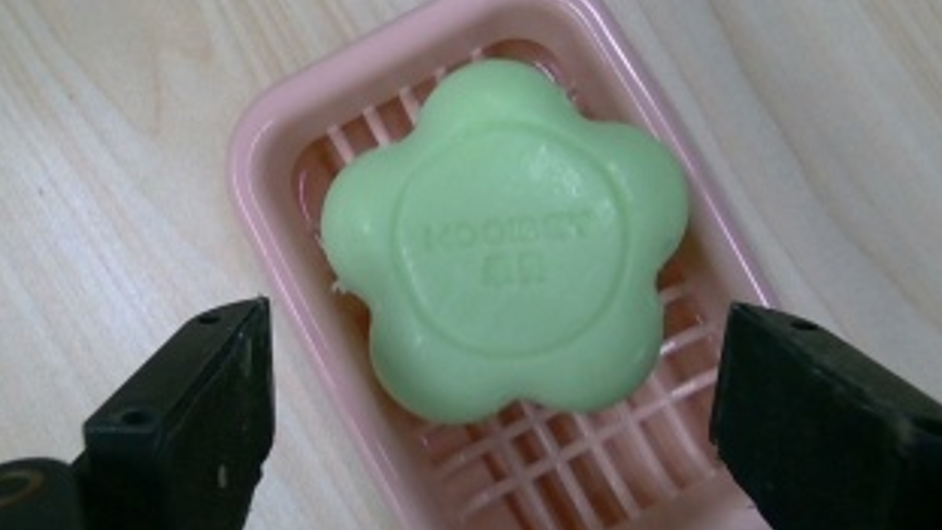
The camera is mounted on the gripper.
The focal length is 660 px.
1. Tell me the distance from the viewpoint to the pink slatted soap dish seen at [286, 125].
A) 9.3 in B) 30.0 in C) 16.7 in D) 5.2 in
D
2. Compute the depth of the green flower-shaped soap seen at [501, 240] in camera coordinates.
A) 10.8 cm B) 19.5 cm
A
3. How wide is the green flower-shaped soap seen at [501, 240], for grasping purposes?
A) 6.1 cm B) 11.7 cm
A
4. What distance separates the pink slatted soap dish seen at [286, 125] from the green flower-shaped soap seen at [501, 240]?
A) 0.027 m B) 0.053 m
B
